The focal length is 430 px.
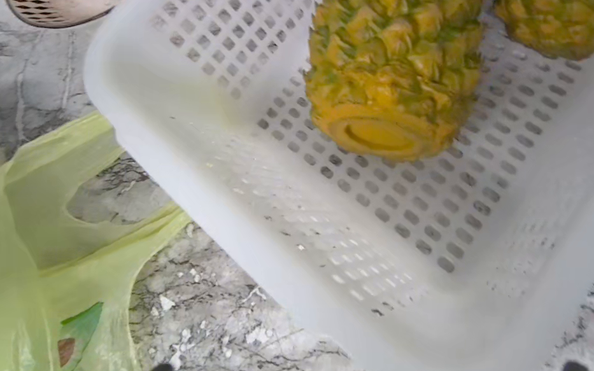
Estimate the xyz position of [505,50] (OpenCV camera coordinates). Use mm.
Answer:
(144, -87, 270)

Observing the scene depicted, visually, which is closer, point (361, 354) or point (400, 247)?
point (361, 354)

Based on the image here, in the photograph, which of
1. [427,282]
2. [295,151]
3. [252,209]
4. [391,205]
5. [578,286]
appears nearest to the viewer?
[578,286]

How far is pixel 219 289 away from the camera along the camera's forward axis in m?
0.307

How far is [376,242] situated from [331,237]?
0.046 m

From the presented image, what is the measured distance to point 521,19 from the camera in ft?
0.735

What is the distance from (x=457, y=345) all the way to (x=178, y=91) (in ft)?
0.694

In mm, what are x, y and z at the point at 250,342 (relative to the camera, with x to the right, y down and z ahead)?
(-26, 91, 286)

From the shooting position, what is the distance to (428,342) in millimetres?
156

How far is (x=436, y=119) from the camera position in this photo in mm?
199

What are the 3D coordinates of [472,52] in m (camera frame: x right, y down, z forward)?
(0.092, -0.065, 0.208)

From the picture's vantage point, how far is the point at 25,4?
436 mm

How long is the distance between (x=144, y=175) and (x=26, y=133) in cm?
14.6

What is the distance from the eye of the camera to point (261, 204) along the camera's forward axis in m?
0.208

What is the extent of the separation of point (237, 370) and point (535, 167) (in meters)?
0.218

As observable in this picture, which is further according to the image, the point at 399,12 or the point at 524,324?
the point at 399,12

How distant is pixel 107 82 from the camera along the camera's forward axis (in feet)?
0.803

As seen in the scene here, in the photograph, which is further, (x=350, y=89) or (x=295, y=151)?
(x=295, y=151)

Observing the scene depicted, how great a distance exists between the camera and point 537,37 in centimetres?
22.8

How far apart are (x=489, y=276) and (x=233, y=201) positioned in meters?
0.146

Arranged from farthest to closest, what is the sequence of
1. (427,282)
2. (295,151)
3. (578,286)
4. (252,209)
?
(295,151) > (427,282) > (252,209) > (578,286)

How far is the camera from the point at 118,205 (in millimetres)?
365

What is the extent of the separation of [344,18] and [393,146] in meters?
0.071
